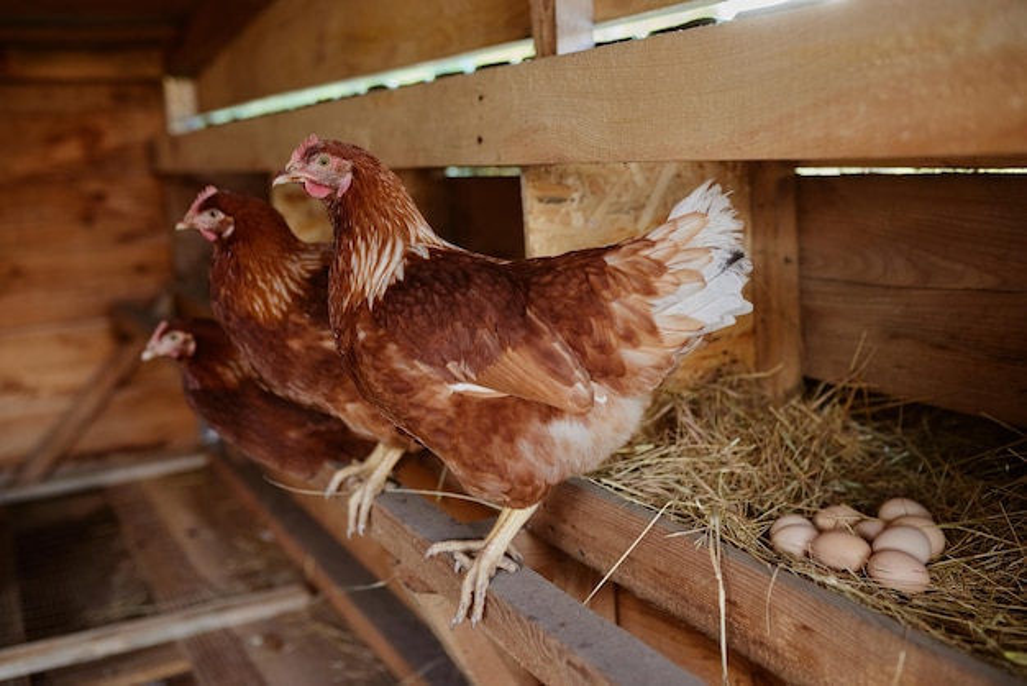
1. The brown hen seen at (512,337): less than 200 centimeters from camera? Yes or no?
yes
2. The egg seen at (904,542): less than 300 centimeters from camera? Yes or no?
yes
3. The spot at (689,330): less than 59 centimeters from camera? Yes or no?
no
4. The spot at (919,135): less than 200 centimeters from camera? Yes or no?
yes
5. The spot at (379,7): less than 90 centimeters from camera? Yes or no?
no
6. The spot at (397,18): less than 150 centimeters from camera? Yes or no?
no
